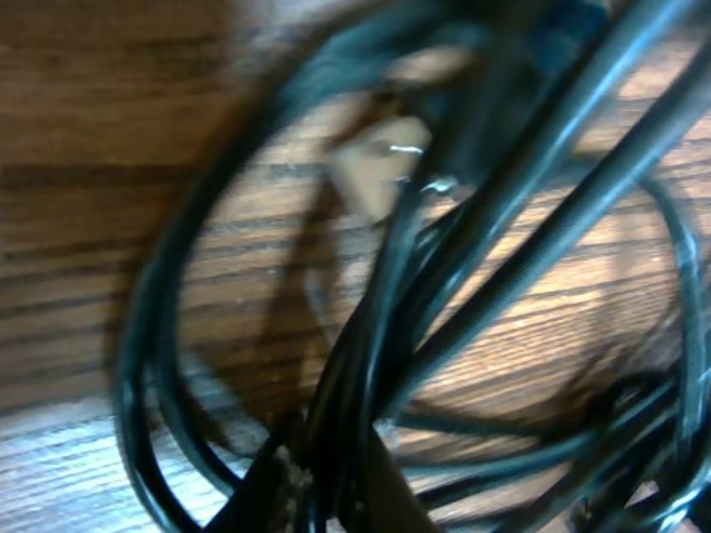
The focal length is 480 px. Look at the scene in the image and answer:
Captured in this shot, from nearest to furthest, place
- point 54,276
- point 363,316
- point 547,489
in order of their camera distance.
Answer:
point 54,276 < point 363,316 < point 547,489

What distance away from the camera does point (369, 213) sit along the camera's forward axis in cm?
7.7

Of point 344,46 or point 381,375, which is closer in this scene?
point 344,46

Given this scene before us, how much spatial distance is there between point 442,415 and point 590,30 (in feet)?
0.273

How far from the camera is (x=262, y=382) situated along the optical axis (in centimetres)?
8.6

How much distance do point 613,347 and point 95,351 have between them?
0.126 m

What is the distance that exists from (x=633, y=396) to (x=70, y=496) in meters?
0.152

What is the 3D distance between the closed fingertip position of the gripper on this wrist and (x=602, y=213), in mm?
69

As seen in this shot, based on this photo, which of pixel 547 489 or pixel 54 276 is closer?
pixel 54 276

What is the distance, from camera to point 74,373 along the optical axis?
0.230 feet

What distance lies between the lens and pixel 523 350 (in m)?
0.116

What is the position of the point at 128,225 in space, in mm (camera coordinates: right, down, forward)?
(-30, -5, 62)

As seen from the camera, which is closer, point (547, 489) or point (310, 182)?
point (310, 182)

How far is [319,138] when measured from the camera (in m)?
0.067

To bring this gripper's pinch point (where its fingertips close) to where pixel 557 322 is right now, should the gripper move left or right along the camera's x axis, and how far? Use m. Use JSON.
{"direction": "right", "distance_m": 0.053}

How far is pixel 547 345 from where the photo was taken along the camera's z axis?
0.119 meters

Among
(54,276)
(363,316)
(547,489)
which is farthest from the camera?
(547,489)

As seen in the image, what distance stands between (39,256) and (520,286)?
82 millimetres

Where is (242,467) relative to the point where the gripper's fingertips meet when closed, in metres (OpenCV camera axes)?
(-0.018, 0.007, 0.001)

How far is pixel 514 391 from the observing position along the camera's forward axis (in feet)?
0.405

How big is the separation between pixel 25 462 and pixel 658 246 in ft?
0.450

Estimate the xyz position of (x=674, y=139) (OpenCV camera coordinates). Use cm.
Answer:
(6.3, -2.5, 9.7)

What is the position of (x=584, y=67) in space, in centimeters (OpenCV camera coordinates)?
(3.5, -3.0, 7.4)

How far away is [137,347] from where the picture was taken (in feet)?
0.236

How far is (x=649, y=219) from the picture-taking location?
0.110 meters

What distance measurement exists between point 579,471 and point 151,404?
132 mm

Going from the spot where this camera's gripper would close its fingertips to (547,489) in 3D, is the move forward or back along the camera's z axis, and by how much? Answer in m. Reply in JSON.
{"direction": "forward", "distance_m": 0.061}
